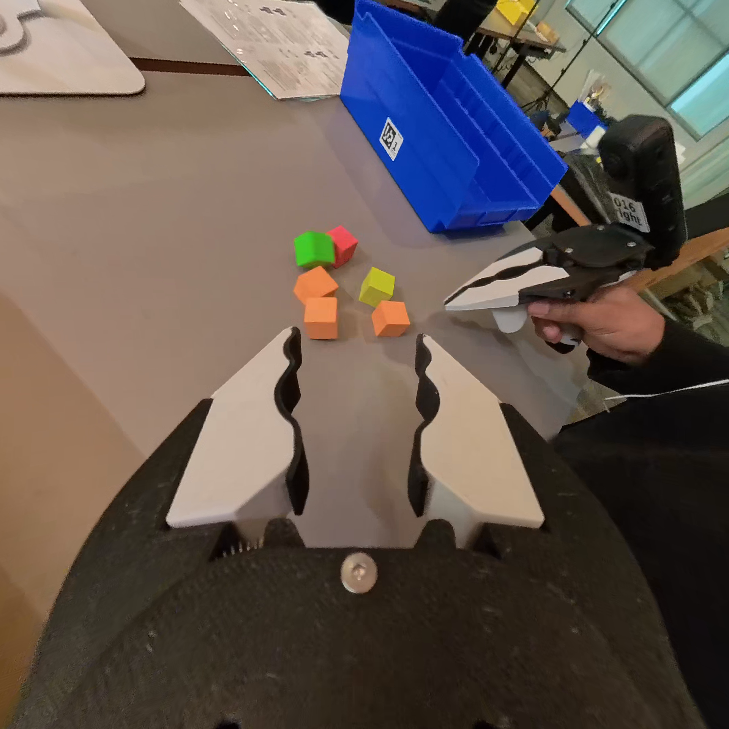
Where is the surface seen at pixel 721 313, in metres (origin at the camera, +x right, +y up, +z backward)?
(4.741, 0.673, -4.061)

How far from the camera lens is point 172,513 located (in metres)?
0.062

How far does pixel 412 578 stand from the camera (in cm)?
4.9

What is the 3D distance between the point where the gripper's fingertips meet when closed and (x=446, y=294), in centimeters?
25.0

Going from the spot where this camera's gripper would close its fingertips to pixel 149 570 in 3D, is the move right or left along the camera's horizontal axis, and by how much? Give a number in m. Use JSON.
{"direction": "left", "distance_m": 0.038}

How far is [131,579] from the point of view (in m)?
0.052

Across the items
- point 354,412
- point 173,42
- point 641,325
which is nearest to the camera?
point 354,412

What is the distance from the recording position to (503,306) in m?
0.276

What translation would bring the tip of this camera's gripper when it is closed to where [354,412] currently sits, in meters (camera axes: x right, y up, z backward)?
(-0.008, -0.055, -0.105)

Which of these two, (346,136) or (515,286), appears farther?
(346,136)

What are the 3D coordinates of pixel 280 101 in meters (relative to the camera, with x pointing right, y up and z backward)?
(-0.109, 0.340, -0.396)

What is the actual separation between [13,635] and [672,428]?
43.4cm

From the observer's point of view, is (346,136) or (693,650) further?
(346,136)

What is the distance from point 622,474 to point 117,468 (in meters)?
0.358

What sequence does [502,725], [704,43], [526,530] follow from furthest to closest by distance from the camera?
1. [704,43]
2. [526,530]
3. [502,725]

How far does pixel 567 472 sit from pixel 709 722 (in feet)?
0.595

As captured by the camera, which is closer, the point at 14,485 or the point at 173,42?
the point at 14,485

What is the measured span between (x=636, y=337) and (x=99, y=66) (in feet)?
1.875

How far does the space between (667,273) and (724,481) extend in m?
2.770

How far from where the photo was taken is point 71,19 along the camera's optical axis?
303 mm

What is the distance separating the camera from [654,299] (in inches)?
131.33

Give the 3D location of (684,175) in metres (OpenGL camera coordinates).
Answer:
(4.824, 2.858, -4.618)

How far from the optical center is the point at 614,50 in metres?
4.714

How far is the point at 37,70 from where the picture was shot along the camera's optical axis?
0.265 m

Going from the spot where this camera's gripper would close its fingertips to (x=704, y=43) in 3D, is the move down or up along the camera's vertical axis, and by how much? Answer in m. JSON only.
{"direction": "up", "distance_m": 4.378}

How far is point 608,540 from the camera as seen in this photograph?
2.31 inches

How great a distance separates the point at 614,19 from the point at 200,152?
25.114 feet
